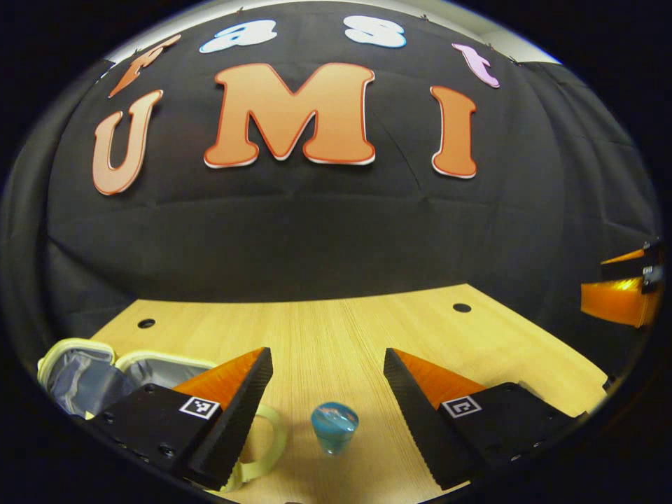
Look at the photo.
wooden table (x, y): (328, 328)
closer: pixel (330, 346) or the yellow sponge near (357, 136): yellow sponge not found
